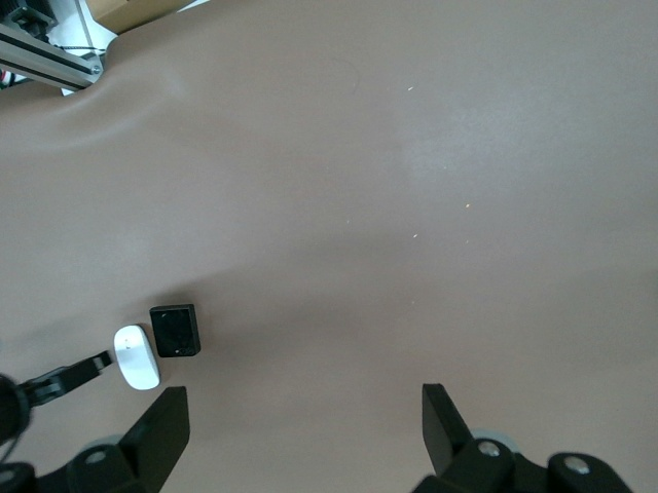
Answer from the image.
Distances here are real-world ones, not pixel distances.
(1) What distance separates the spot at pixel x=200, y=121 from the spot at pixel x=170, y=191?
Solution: 119mm
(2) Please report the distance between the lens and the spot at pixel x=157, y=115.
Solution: 606mm
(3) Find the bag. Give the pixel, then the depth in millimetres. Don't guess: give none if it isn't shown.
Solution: none
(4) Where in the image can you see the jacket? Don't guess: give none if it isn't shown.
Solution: none
